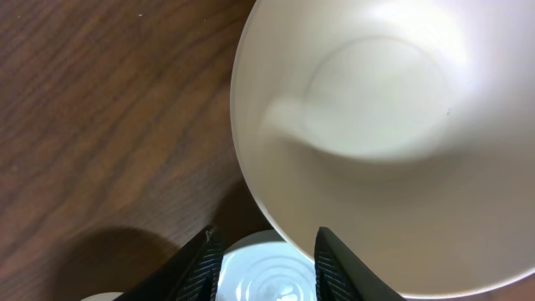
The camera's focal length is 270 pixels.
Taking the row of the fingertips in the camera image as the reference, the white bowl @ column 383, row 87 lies above it.
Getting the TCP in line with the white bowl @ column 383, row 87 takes 7.4 centimetres right and 3.6 centimetres up.
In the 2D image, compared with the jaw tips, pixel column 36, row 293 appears lower.
